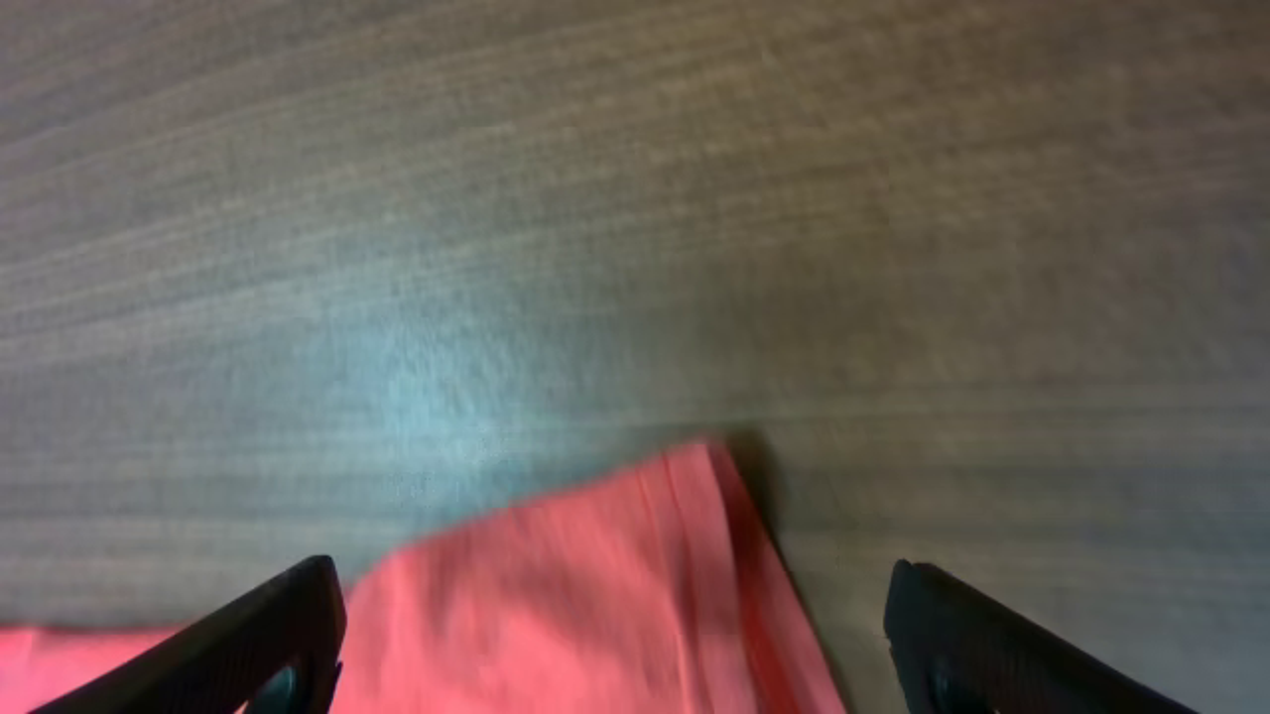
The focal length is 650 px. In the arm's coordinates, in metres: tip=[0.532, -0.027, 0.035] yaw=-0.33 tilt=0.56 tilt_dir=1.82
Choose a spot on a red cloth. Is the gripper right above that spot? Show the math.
Red cloth: at (602, 601)
Going straight down, the gripper lands at: (696, 527)
Error right in the image ≈ -0.021 m
Error up in the image ≈ -0.019 m
Image right, in the arm's axes = (cos(yaw), sin(yaw)) = (cos(-0.33), sin(-0.33)) = (0.946, -0.324)
Image up, in the arm's axes = (-sin(yaw), cos(yaw)) = (0.324, 0.946)
Move = error right * image right + error up * image up = -0.021 * (0.946, -0.324) + (-0.019) * (0.324, 0.946) = (-0.026, -0.011) m
New position = tip + move = (0.532, -0.027) + (-0.026, -0.011) = (0.506, -0.038) m
Length of the move = sqrt((-0.026)^2 + (-0.011)^2) = 0.028 m
Lined up (within 0.02 m)? 0.028 >= 0.02, so no
